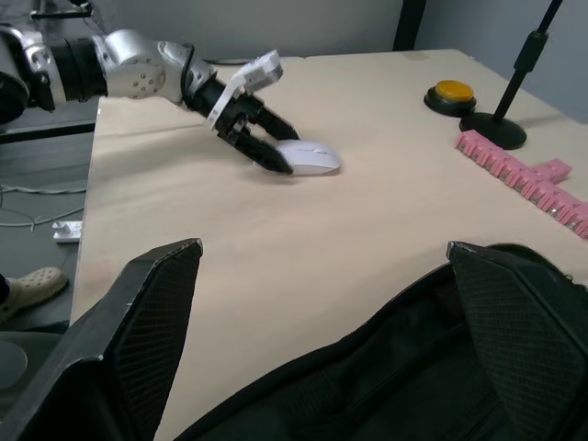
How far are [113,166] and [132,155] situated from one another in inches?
1.10

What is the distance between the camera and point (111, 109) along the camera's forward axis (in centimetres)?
50.4

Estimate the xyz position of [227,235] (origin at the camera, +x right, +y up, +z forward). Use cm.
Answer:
(-6.3, -1.7, 35.2)

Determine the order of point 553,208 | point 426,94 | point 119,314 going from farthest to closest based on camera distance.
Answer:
point 426,94
point 553,208
point 119,314

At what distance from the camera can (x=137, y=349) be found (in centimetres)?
6.4

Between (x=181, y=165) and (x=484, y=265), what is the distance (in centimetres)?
38.8

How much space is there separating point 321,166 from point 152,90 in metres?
0.211

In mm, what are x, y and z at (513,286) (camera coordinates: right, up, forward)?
(46, -14, 74)

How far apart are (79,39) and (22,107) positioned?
0.290ft

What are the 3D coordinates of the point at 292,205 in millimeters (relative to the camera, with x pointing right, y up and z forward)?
(1, 14, 392)

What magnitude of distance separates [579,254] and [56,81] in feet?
1.802

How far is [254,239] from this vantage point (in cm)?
35.1

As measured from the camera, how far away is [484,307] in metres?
0.085

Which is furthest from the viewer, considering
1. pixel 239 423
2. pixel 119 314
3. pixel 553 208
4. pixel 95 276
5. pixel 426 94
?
pixel 426 94

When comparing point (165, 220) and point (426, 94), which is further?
point (426, 94)

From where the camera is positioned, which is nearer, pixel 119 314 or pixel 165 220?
pixel 119 314

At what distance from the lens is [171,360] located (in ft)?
0.259

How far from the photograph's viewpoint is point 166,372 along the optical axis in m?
0.077

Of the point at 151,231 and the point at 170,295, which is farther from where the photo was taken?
the point at 151,231

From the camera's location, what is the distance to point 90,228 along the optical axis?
34.3 cm

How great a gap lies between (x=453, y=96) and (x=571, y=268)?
1.092ft

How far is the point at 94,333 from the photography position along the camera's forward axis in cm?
6.0

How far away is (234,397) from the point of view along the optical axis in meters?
0.211
